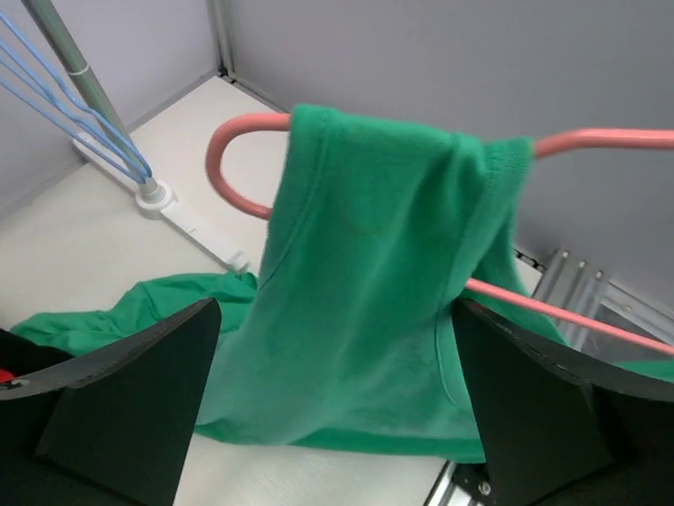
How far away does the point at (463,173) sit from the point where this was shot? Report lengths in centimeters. Roughly 10.3 centimeters
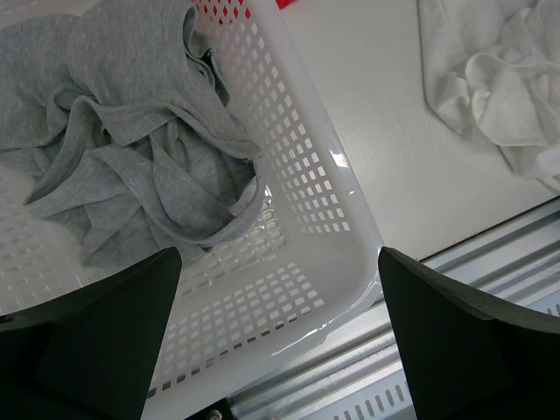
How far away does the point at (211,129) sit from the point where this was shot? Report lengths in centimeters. Roughly 25.0 centimeters
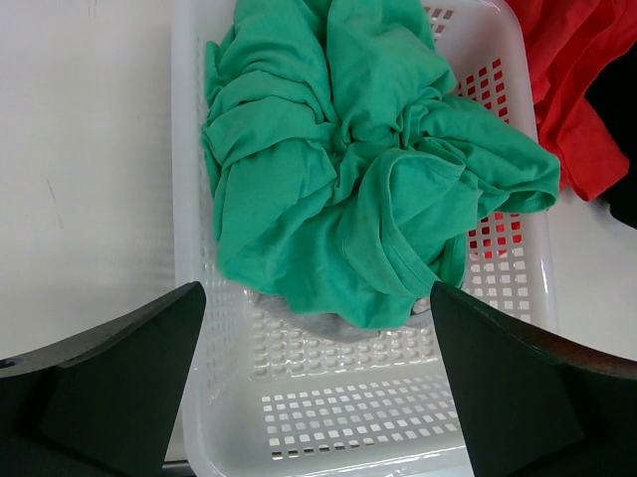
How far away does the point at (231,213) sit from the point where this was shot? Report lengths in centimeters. Roughly 25.0 centimeters
